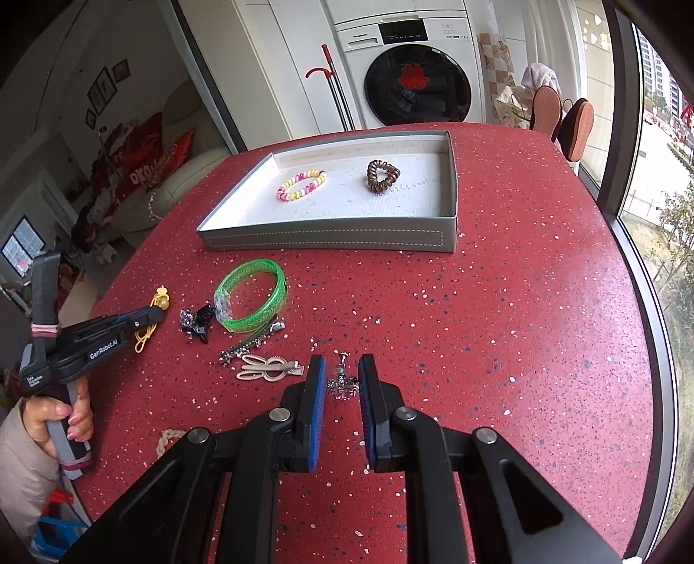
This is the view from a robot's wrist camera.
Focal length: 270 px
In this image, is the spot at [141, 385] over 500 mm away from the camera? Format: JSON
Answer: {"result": false}
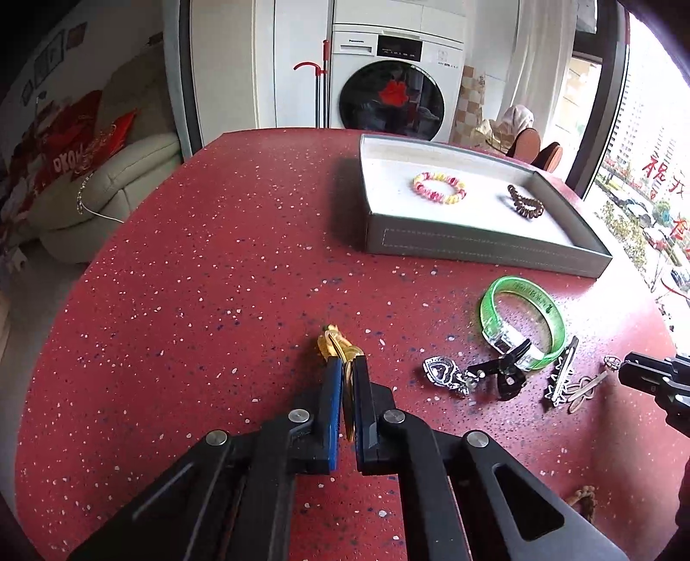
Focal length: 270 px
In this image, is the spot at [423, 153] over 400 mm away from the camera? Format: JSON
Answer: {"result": false}
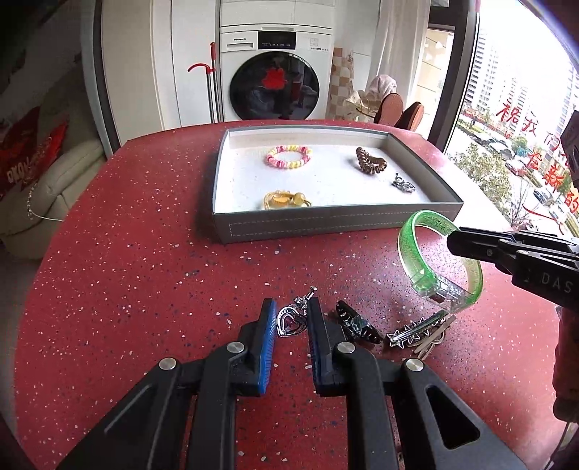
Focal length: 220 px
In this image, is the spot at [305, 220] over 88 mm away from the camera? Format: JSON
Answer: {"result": true}
